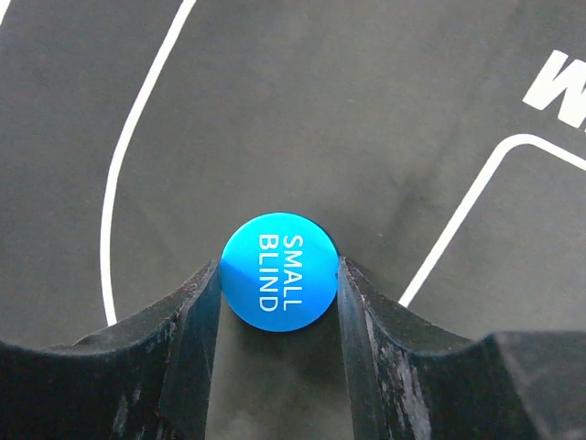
1. Give me the depth of the blue SMALL BLIND button at 276,266. [cm]
The camera sees the blue SMALL BLIND button at 276,266 at a depth of 14.3cm.
2. Give me the depth of point 570,47. [cm]
The camera sees point 570,47 at a depth of 13.2cm.
3. Give me the depth of point 96,368. [cm]
The camera sees point 96,368 at a depth of 4.9cm.
4. Give me the depth of point 67,295. [cm]
The camera sees point 67,295 at a depth of 18.4cm.
5. Give me the depth of point 367,101. [cm]
The camera sees point 367,101 at a depth of 14.8cm.
6. Give me the depth of point 363,417. [cm]
The camera sees point 363,417 at a depth of 8.7cm.
7. How much distance separates the camera from point 403,411 in cm?
The scene depth at point 403,411 is 6.1cm.
